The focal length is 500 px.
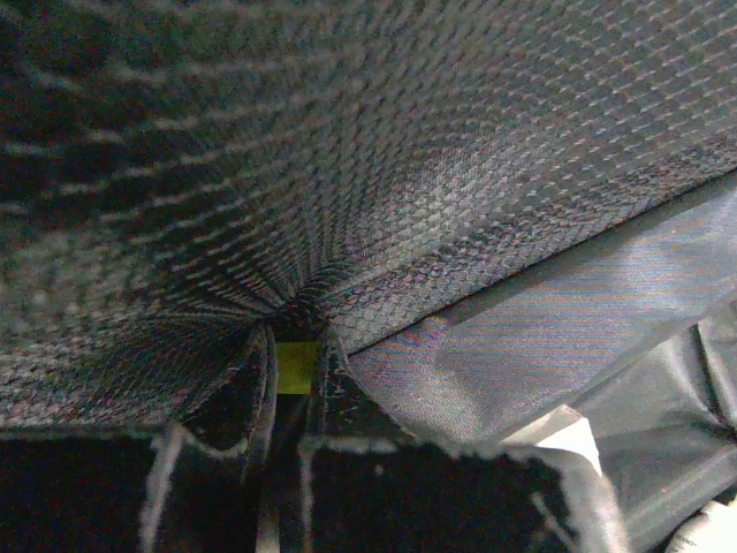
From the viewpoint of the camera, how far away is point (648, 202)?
161 mm

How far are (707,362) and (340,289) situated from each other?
25.3cm

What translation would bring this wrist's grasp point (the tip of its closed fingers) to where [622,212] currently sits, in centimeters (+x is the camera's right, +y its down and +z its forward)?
(9.5, -3.8, 0.9)

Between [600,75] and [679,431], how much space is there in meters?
0.262

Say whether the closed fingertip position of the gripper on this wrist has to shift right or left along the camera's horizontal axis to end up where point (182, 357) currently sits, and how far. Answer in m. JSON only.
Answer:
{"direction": "left", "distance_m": 0.023}

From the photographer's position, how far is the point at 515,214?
0.419 feet

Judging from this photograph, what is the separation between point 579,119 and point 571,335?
77mm

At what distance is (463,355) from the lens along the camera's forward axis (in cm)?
15.2

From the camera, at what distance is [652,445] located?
0.926 feet

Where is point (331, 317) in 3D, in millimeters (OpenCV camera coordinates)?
(-10, 11, 133)

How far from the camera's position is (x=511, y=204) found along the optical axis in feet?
0.400

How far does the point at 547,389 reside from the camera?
0.511 feet

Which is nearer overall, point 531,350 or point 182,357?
point 182,357

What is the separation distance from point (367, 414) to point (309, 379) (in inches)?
0.82

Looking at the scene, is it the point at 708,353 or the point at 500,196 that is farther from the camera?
the point at 708,353

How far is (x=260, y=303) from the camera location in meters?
0.109

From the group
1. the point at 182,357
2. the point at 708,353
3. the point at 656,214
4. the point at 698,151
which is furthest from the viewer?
the point at 708,353

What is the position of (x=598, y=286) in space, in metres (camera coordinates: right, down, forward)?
(0.072, 0.003, 0.162)

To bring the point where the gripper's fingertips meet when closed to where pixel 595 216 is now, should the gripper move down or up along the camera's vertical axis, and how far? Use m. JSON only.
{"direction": "up", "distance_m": 0.036}

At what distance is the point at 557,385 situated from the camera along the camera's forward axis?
157 mm

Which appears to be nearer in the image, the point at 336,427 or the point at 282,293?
the point at 336,427

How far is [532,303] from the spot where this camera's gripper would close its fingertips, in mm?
70

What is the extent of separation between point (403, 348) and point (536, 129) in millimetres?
75

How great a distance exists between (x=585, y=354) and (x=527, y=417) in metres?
0.027

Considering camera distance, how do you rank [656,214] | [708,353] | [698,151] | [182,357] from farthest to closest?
[708,353], [656,214], [698,151], [182,357]

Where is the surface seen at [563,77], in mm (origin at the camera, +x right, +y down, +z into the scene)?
(34, -34, 89)

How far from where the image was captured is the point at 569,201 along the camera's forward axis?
0.439 feet
